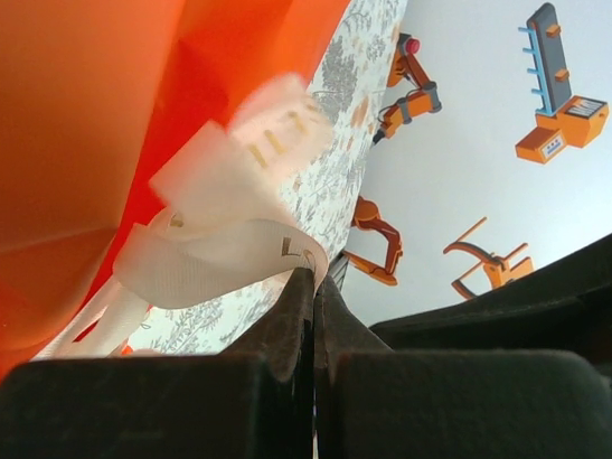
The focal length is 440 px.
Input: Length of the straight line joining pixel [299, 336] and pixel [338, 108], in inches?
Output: approximately 17.9 in
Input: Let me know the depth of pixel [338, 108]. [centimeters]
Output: approximately 51.1 cm
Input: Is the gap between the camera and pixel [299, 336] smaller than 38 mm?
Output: no
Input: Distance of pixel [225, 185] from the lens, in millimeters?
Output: approximately 123 mm
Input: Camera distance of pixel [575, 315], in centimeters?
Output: approximately 17.4 cm
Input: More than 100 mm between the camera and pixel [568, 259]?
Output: yes
